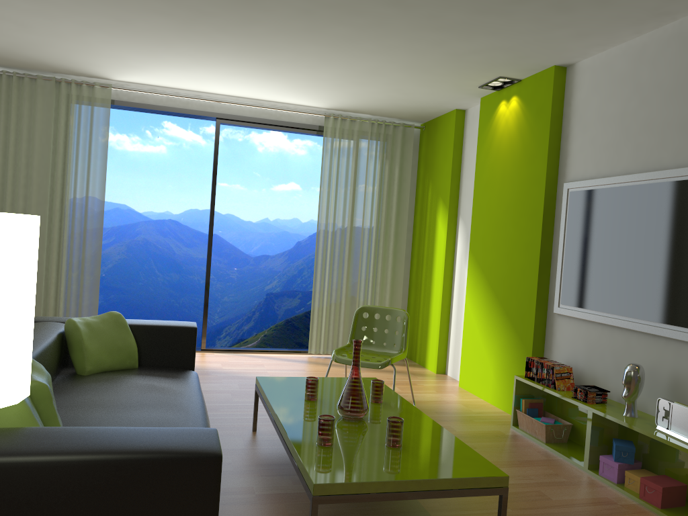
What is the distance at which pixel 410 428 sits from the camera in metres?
2.93

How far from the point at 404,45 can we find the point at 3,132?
382 centimetres

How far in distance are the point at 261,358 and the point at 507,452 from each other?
3.02 meters

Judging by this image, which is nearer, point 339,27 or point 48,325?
point 48,325

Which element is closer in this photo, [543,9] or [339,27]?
[543,9]

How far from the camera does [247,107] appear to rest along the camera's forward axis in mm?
6214

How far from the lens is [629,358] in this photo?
3586 millimetres

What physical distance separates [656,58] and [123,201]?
10.1 meters

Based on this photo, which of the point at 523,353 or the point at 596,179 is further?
the point at 523,353

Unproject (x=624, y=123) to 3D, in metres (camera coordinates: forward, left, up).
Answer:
(3.75, -1.77, 0.84)

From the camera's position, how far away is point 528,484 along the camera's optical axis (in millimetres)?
3233

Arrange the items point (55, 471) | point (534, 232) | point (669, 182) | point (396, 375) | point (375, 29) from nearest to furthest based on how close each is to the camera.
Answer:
point (55, 471), point (669, 182), point (375, 29), point (534, 232), point (396, 375)

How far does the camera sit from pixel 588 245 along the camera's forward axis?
3968mm

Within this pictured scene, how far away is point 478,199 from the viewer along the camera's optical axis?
5326 mm

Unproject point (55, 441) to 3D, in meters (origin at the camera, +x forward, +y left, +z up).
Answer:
(1.63, 0.79, -0.50)

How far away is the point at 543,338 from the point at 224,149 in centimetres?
920

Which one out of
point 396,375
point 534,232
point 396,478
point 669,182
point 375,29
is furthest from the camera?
point 396,375

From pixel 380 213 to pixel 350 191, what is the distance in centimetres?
42

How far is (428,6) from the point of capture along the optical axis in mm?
3450

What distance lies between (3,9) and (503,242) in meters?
4.00

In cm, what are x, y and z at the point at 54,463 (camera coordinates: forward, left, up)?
(155, 75, -53)

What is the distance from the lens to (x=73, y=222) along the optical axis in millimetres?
5698

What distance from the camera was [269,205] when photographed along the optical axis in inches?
490
